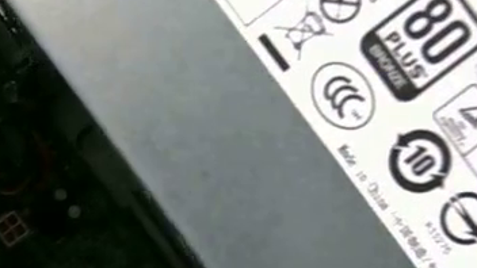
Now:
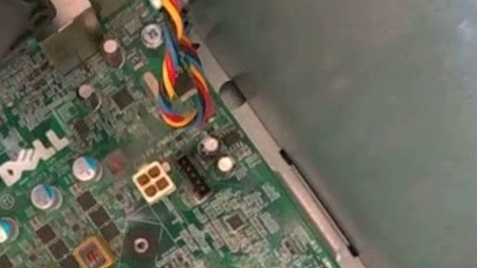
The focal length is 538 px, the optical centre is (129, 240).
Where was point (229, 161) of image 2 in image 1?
[78, 209]
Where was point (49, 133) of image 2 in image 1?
out of view
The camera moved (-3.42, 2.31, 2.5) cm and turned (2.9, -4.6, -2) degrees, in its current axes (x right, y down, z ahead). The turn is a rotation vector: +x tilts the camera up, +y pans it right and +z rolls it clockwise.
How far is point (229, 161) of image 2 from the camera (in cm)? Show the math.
In image 1: (78, 209)
Lens distortion: small
Corrected for the turn = (78, 209) rotated by (-2.9, 4.6, 2) degrees = (122, 235)
Parallax in x = 122 − 229 = -107 px
Pixels from centre = 122 − 129 = -7 px
Depth = (focal length × move right − pixels from centre × move ahead) / parallax = (538 × (-3.42) − (-7) × 2.5) / (-107) = (-1839.96 − (-17.5)) / (-107) = -1822.46 / (-107) = 17.0 cm
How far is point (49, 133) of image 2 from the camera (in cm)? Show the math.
In image 1: out of view, so can't triangulate
Depth ≈ 18.5 cm
